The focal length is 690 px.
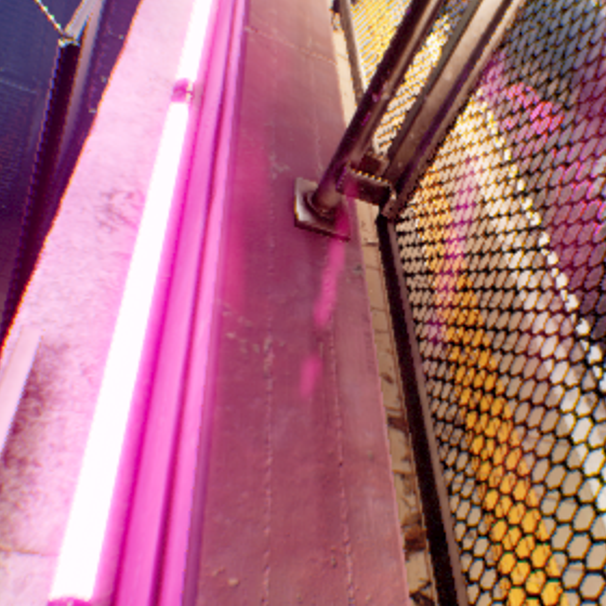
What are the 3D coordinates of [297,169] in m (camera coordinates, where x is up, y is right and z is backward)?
(0.50, -0.01, -2.57)

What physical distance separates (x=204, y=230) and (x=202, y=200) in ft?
1.24

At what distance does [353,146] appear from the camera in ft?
7.19

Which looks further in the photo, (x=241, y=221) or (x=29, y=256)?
(x=29, y=256)

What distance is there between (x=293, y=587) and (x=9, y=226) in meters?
11.3

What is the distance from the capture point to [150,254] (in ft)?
7.54

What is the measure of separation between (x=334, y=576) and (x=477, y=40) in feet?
5.15

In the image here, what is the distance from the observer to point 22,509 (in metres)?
2.20

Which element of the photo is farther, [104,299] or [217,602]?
[104,299]

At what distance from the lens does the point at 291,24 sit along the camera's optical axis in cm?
351

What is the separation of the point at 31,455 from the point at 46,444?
0.19ft

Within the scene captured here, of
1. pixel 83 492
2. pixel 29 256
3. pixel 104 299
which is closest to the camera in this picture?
pixel 83 492

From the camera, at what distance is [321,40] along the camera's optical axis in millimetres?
3532

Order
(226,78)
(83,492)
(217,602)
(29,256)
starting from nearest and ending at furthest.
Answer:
(217,602)
(83,492)
(226,78)
(29,256)

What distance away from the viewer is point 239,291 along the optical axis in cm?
201

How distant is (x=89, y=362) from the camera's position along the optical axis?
263cm

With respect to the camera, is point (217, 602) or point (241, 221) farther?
point (241, 221)

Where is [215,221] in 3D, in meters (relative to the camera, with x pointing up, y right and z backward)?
(0.28, -0.28, -2.37)

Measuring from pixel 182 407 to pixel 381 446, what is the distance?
57 centimetres

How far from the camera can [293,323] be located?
6.56 feet

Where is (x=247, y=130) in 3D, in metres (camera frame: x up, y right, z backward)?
(0.66, -0.20, -2.63)

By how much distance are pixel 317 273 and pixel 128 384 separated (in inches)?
25.3

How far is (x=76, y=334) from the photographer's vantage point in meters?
2.69
